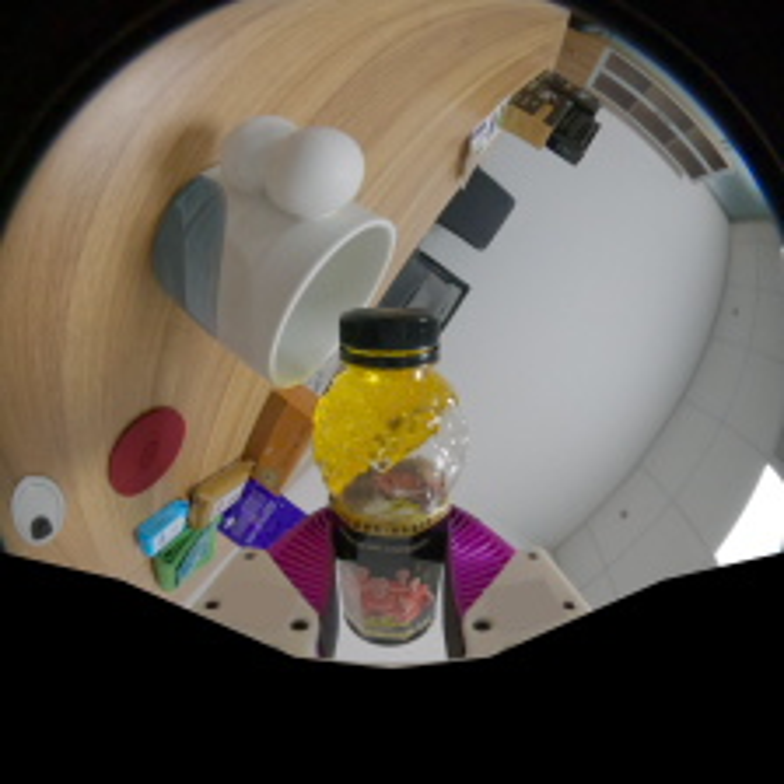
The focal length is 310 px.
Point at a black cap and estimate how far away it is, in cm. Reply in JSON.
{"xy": [386, 341], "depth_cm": 9.4}
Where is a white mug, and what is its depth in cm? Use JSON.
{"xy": [327, 278], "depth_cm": 16.4}
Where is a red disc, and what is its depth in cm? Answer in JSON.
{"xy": [145, 449], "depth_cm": 17.0}
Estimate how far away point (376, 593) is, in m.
0.115
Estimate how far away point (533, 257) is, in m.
1.430
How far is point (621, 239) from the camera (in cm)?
127.9
